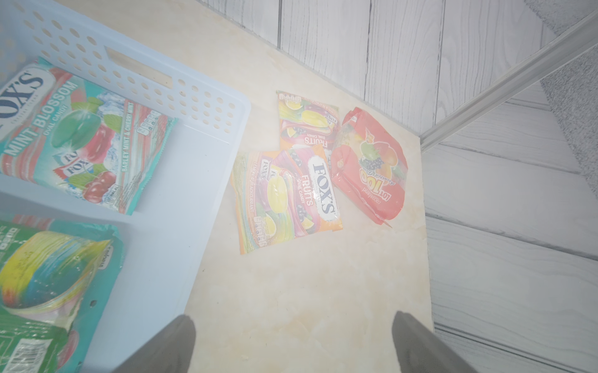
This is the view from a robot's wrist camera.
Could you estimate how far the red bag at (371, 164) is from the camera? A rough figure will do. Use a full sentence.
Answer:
The red bag at (371, 164) sits 34 centimeters from the camera.
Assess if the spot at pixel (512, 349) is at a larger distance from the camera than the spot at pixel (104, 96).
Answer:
Yes.
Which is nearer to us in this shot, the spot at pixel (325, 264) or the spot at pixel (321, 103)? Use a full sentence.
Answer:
In the comparison between the spot at pixel (325, 264) and the spot at pixel (321, 103), the closer to the camera is the spot at pixel (325, 264).
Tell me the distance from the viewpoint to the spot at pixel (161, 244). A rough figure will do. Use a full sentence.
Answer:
The depth of the spot at pixel (161, 244) is 24 centimeters.
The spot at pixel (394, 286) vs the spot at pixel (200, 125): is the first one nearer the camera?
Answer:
No.
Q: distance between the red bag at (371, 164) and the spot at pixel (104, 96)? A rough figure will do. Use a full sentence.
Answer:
Measured in 3D, the distance from the red bag at (371, 164) to the spot at pixel (104, 96) is 37 centimeters.
